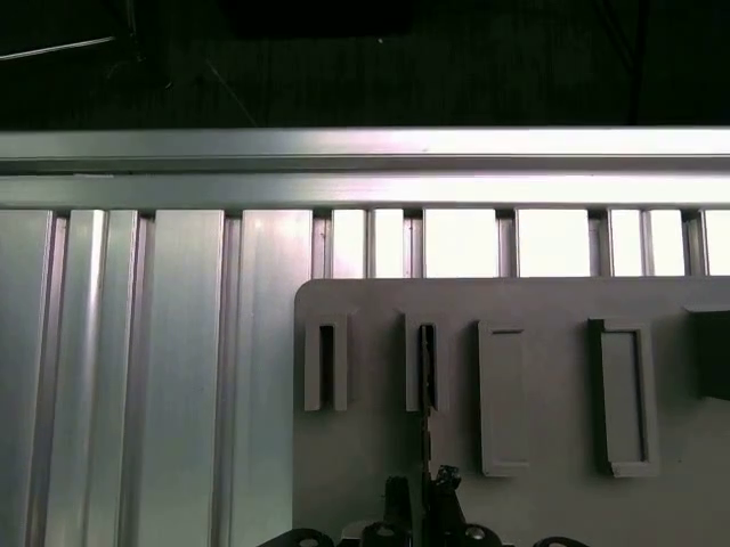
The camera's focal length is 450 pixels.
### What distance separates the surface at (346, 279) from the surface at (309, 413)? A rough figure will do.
0.06 m

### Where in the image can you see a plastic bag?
not in view

